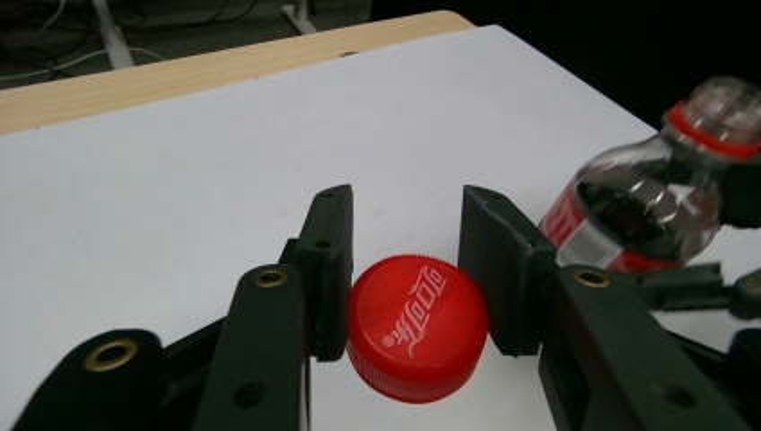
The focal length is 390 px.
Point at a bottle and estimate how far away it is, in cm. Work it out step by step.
Location: (647, 203)
Opposite edges: (637, 142), (708, 244)
Span in pixels = sqrt((708 - 637)^2 + (244 - 142)^2) = 124 px
True span: about 5.7 cm
Depth = focal length * true span / span in pixels = 390 * 5.7 / 124 = 17.9 cm
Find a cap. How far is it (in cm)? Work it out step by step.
Location: (417, 325)
Opposite edges: (417, 255), (417, 403)
Span in pixels = 403 - 255 = 148 px
True span: about 3.2 cm
Depth = focal length * true span / span in pixels = 390 * 3.2 / 148 = 8.4 cm
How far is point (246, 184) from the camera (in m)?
0.32
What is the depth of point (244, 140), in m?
0.35
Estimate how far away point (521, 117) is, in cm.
44.7
